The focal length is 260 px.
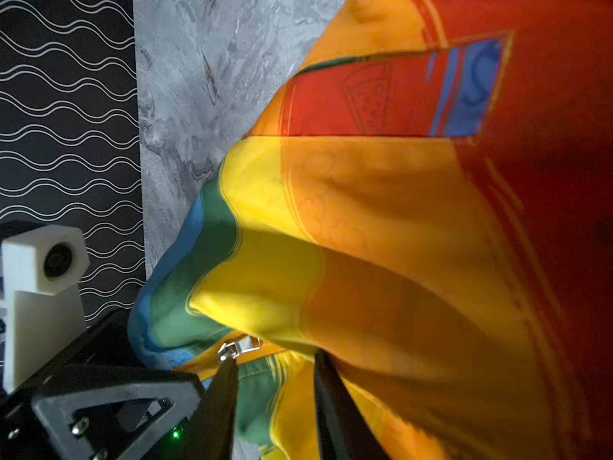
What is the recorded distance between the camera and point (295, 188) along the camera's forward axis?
0.333 feet

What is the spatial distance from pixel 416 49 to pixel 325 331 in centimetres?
8.6

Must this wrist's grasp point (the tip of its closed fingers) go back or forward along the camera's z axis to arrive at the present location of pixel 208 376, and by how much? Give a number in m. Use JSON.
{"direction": "forward", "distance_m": 0.044}

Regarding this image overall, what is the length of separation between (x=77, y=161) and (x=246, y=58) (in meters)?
0.44

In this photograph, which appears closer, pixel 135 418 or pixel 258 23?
pixel 135 418

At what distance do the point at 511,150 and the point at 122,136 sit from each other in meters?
0.58

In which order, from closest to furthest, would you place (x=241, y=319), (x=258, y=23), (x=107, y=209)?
(x=241, y=319) < (x=258, y=23) < (x=107, y=209)

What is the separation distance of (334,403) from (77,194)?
563 mm

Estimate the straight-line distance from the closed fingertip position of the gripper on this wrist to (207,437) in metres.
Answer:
0.04

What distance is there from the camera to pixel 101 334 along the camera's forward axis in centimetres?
15.3

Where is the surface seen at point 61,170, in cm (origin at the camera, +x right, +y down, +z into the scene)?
(-43.0, -9.8, 39.8)

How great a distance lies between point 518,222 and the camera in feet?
0.23

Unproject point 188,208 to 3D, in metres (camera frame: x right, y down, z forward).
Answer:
(-0.139, -0.024, 0.285)

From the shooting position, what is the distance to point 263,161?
0.363ft

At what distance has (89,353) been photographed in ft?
0.47

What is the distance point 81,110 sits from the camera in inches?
15.76

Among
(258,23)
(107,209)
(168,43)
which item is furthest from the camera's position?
(107,209)

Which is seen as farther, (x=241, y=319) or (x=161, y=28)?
(x=161, y=28)

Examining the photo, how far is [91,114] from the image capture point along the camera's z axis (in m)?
0.41

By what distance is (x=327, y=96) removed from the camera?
94mm

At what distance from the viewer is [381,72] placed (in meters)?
0.08

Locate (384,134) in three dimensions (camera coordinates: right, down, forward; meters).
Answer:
(0.024, -0.029, 0.085)

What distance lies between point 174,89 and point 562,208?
33.3 centimetres

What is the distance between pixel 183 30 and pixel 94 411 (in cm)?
30.0

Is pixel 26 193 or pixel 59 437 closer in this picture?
pixel 59 437

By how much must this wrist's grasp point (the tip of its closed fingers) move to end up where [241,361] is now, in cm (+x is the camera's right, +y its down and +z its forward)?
(-2.0, 1.2, 3.0)

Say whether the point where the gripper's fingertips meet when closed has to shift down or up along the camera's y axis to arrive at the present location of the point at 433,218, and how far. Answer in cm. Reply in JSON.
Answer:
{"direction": "up", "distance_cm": 5.1}
